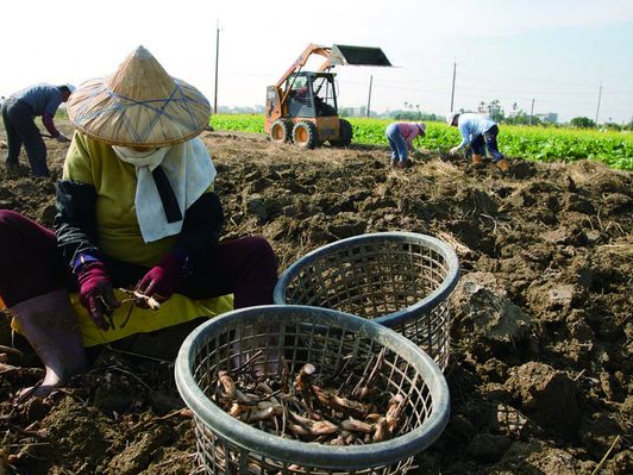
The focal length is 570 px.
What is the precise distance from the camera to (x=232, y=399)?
148 cm

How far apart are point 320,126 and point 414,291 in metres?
10.7

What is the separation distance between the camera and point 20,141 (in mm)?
6153

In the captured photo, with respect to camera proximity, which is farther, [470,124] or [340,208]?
[470,124]

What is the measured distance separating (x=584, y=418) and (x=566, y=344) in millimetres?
513

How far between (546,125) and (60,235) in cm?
4033

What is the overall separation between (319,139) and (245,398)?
11601 millimetres

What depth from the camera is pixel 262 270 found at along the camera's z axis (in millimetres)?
2062

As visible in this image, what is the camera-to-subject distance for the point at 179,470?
147cm

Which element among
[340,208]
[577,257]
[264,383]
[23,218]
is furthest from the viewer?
[340,208]

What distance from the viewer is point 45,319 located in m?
1.94

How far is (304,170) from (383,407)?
192 inches

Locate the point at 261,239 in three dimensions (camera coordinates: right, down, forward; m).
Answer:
(-0.21, 0.01, 2.14)

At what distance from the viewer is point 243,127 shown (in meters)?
24.9

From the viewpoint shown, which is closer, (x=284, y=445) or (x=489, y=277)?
(x=284, y=445)

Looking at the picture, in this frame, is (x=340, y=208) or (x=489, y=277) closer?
(x=489, y=277)

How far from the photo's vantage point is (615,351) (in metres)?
2.42

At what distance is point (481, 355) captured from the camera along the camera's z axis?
7.43ft

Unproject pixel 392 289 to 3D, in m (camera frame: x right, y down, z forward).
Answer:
(0.32, 0.23, 2.47)

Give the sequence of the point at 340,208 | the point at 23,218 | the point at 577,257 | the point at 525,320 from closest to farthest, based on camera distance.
the point at 23,218 < the point at 525,320 < the point at 577,257 < the point at 340,208

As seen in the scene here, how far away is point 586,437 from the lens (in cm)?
183

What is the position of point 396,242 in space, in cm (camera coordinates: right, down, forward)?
(33, 2, 237)

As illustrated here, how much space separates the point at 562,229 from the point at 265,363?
3.08m
